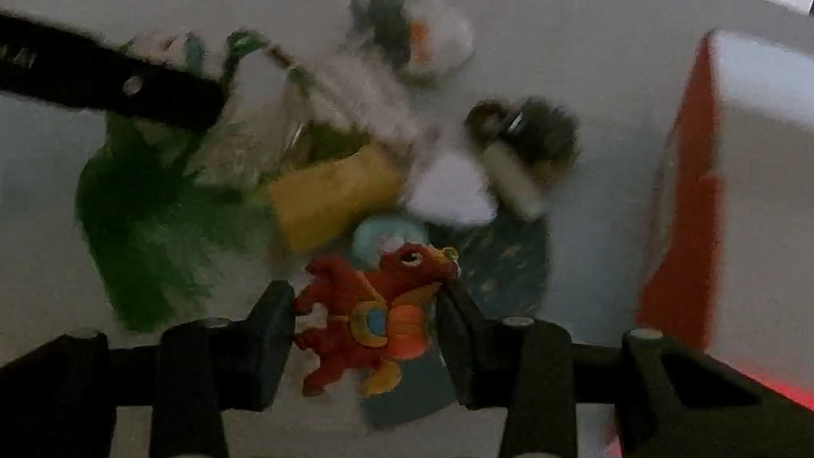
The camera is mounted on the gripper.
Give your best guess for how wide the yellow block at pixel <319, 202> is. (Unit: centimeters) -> Looks like 4.2 centimeters.
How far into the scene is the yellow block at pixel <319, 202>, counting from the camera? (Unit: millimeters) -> Roughly 334 millimeters.
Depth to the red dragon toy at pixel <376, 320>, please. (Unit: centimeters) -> Around 12.3 centimeters.
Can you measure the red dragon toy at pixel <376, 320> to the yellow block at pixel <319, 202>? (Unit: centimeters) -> The distance is about 21.2 centimeters.
